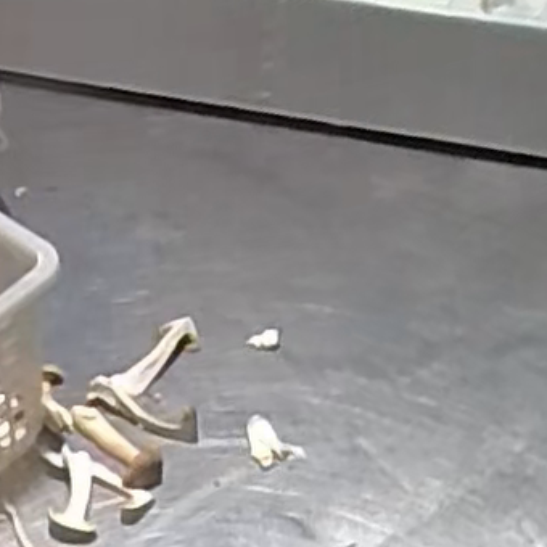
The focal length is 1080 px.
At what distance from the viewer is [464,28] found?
102.7cm

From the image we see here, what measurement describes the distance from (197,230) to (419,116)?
267 millimetres

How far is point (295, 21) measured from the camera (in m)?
1.036

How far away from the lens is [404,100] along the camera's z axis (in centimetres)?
107.5

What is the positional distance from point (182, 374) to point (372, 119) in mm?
394

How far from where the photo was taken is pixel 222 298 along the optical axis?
899mm

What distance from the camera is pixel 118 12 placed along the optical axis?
3.470ft

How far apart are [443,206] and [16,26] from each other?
0.464 m

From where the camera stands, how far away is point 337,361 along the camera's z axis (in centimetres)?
86.3

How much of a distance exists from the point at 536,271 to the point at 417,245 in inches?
4.13

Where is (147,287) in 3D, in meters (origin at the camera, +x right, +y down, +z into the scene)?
(-0.106, 0.011, 0.902)

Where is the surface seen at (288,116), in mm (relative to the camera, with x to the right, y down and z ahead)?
(15, -158, 1095)

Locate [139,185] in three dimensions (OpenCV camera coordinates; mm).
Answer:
(-126, -82, 1007)

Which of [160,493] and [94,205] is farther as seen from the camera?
[94,205]

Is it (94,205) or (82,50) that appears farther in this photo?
(82,50)

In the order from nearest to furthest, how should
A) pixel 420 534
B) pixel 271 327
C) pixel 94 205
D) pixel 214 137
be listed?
pixel 420 534
pixel 271 327
pixel 94 205
pixel 214 137

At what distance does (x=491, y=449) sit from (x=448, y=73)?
15.91 inches

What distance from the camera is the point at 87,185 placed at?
3.304 ft

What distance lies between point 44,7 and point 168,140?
0.598 ft

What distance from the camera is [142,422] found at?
78.7cm

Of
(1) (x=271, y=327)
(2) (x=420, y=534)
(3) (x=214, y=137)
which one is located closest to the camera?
(2) (x=420, y=534)

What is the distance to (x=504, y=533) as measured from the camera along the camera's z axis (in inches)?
29.50

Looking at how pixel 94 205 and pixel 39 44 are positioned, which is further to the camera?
pixel 39 44
